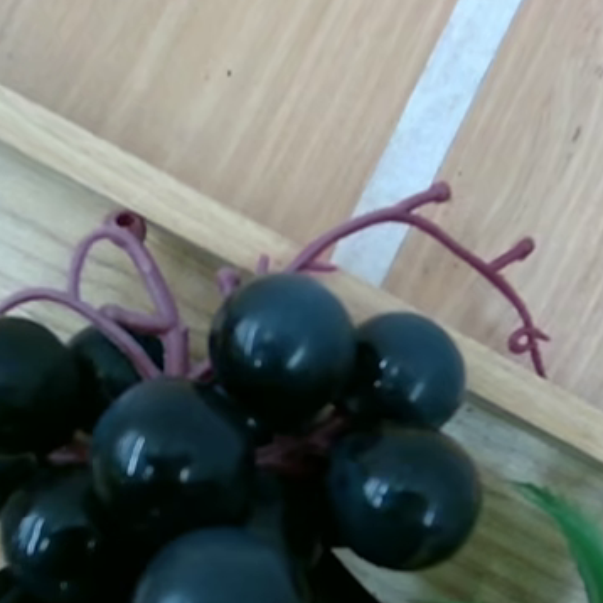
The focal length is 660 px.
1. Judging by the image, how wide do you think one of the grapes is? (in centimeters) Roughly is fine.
2
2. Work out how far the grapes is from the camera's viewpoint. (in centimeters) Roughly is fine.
8
